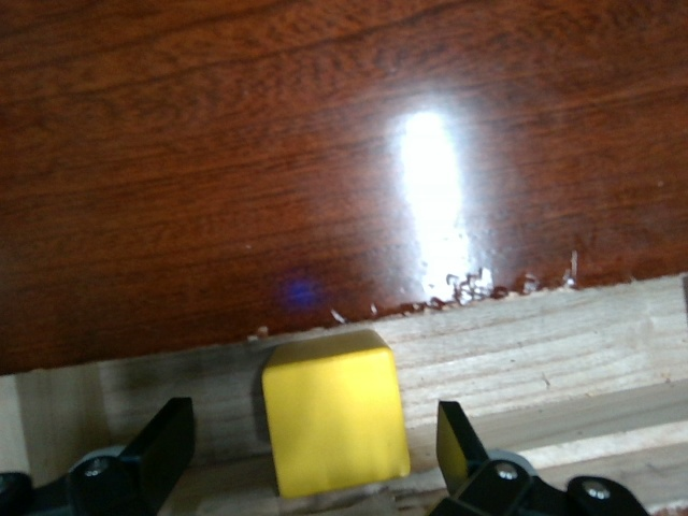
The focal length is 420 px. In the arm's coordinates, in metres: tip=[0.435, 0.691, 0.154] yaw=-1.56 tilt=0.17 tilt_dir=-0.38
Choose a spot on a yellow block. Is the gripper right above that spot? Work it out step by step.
Yellow block: pixel (330, 387)
Where the gripper would land: (319, 411)
Gap right in the image ≈ 0.004 m
Gap up in the image ≈ 0.013 m
Image right, in the arm's axes = (cos(yaw), sin(yaw)) = (cos(-1.56), sin(-1.56)) = (0.011, -1.000)
Image up, in the arm's axes = (-sin(yaw), cos(yaw)) = (1.000, 0.011)
Move = gap right × image right + gap up × image up = 0.004 × (0.011, -1.000) + 0.013 × (1.000, 0.011) = (0.013, -0.004) m
New position = tip + move = (0.435, 0.691) + (0.013, -0.004) = (0.448, 0.687) m
Length of the move = √(0.013² + (-0.004)²) = 0.014 m
Lined up (within 0.02 m)? 0.014 < 0.02, so yes
